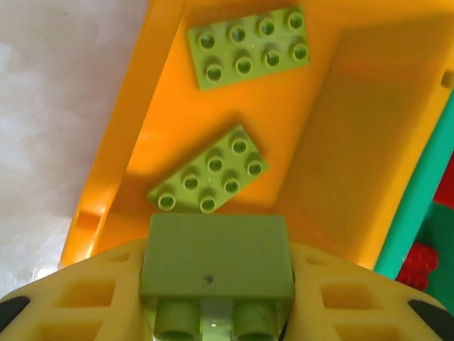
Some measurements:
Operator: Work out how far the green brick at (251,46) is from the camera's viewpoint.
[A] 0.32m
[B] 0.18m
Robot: B
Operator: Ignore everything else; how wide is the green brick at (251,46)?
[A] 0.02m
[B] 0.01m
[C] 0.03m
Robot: C
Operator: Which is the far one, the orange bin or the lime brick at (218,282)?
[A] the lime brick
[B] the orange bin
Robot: B
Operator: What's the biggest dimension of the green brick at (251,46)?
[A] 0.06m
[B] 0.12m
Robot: A
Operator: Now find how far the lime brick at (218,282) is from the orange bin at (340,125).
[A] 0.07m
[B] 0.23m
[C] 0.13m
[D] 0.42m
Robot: C
